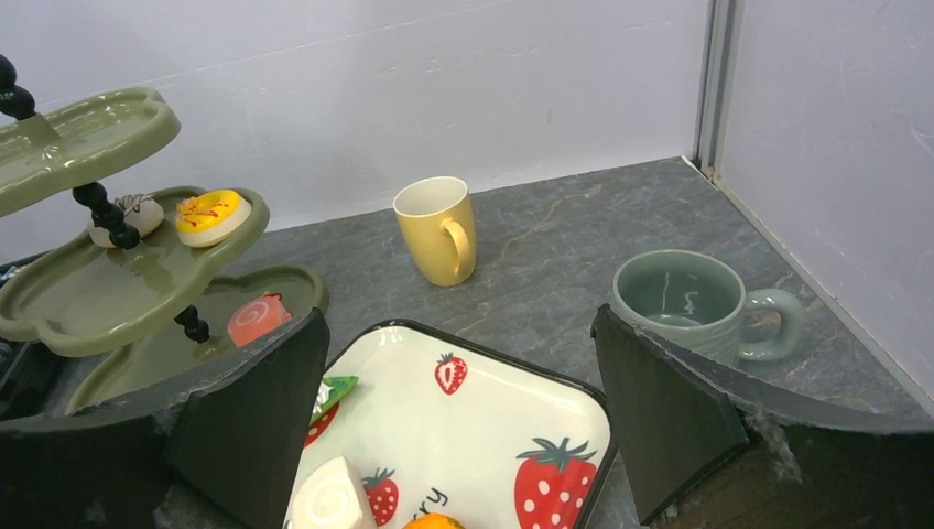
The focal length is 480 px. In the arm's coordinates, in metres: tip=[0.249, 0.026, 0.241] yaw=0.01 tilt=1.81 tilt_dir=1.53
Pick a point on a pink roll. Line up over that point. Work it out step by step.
Pink roll: pixel (259, 317)
Spot straight below the gripper: below the picture
Offset right in the picture ≈ -0.250 m
Offset up in the picture ≈ 0.252 m
Picture right, in the arm's axes = (cos(yaw), sin(yaw)) = (cos(0.01), sin(0.01)) = (1.000, 0.010)
Picture up, in the arm's axes = (-sin(yaw), cos(yaw)) = (-0.010, 1.000)
Move = offset right × picture right + offset up × picture up = -0.250 × (1.000, 0.010) + 0.252 × (-0.010, 1.000) = (-0.253, 0.249) m
Goal = tip + move = (0.249, 0.026) + (-0.253, 0.249) = (-0.004, 0.275) m
Distance to move = √((-0.253)² + 0.249²) = 0.355 m
Lined up before the move (within 0.02 m)? 0.355 ≥ 0.02, so no
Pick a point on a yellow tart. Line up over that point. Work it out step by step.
Yellow tart: pixel (209, 215)
Spot straight below the gripper: below the picture
Offset right in the picture ≈ -0.245 m
Offset up in the picture ≈ 0.260 m
Picture right, in the arm's axes = (cos(yaw), sin(yaw)) = (cos(0.01), sin(0.01)) = (1.000, 0.010)
Picture up, in the arm's axes = (-sin(yaw), cos(yaw)) = (-0.010, 1.000)
Move = offset right × picture right + offset up × picture up = -0.245 × (1.000, 0.010) + 0.260 × (-0.010, 1.000) = (-0.248, 0.258) m
Goal = tip + move = (0.249, 0.026) + (-0.248, 0.258) = (0.001, 0.284) m
Distance to move = √((-0.248)² + 0.258²) = 0.358 m
Lined up before the move (within 0.02 m)? 0.358 ≥ 0.02, so no
